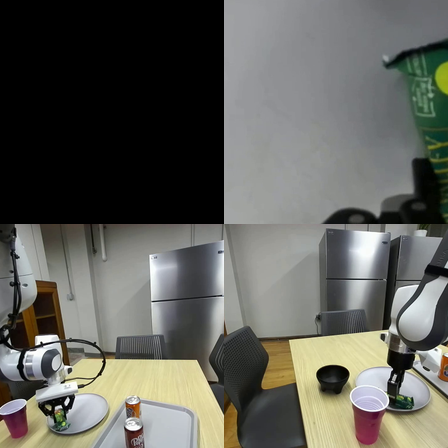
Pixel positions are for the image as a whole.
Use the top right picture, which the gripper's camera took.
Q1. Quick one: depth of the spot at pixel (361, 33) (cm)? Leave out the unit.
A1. 16.3

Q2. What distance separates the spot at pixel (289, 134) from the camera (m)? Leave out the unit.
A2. 0.179

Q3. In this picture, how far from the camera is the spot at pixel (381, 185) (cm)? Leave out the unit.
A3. 18.2

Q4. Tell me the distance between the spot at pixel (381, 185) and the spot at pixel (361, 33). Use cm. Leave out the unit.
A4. 6.5

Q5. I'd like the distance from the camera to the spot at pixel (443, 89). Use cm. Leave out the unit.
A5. 13.7

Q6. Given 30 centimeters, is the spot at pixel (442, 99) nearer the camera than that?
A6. Yes

